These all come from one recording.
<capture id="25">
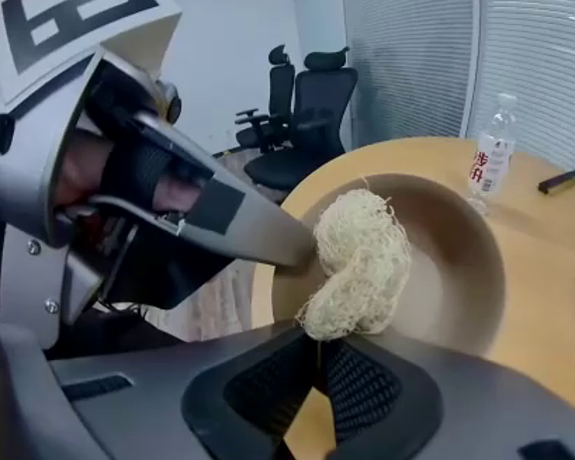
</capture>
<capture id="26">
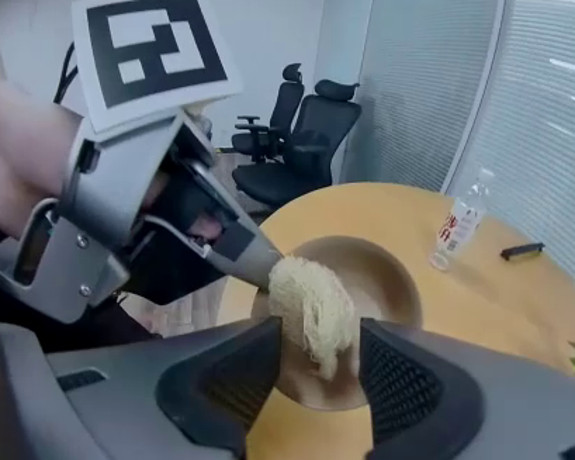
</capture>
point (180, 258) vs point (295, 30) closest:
point (180, 258)
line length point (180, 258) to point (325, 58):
10 ft
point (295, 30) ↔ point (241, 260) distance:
11 ft
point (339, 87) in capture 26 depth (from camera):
4 ft
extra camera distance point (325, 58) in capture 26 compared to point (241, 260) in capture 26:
7 ft
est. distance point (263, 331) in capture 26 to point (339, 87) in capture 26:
6 ft
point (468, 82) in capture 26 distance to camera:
2 ft
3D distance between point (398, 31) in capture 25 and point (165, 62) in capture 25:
9 ft
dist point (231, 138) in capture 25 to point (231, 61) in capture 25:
4 ft
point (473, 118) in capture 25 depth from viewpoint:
2 ft
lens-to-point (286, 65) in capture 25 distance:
6 ft
